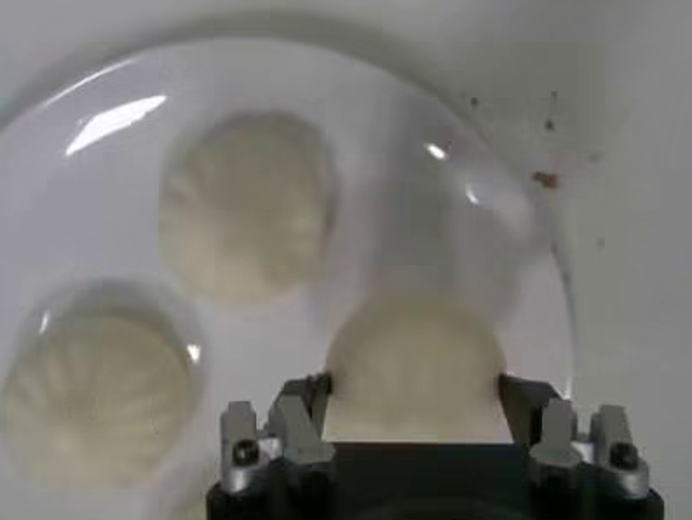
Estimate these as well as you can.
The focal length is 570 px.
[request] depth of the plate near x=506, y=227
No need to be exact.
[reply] around 290 millimetres
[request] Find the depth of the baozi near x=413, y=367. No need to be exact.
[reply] around 231 millimetres
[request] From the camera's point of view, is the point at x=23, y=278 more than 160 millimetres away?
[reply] yes
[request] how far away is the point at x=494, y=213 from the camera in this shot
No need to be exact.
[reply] around 289 millimetres
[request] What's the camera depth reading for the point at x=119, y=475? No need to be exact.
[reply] around 249 millimetres
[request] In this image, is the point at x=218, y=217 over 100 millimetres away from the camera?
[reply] yes
